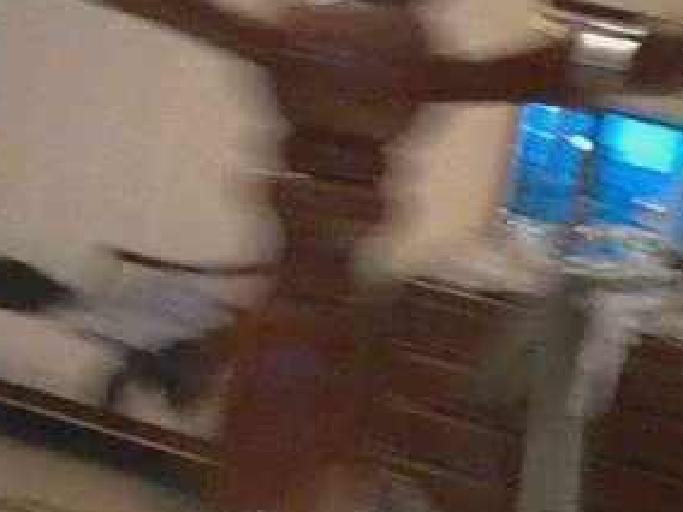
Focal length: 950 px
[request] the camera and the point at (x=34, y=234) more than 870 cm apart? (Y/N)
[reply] N
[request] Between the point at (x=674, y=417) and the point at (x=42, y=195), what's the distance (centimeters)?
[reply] about 259.0 cm
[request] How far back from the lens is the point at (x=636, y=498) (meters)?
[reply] about 2.905 m
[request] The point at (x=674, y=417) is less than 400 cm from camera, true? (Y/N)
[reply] Y
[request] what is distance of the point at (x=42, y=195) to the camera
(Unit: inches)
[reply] about 155.3 in
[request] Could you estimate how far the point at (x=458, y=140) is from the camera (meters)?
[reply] about 3.459 m
